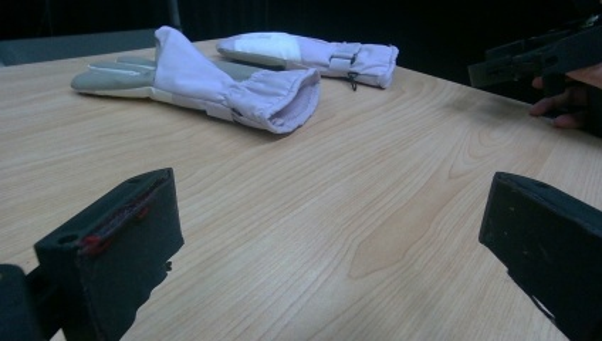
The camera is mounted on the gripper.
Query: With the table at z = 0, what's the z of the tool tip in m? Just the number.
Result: 0.061
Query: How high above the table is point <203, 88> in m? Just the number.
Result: 0.029
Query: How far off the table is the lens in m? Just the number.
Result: 0.131
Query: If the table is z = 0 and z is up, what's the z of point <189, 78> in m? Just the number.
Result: 0.032
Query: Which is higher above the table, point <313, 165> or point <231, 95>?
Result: point <231, 95>
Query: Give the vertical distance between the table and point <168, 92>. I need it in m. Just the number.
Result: 0.019
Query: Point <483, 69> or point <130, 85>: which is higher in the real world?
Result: point <483, 69>
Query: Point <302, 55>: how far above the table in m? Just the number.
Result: 0.027
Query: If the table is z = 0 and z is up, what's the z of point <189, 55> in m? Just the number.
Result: 0.046
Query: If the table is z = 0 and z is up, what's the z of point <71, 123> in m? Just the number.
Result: 0.000
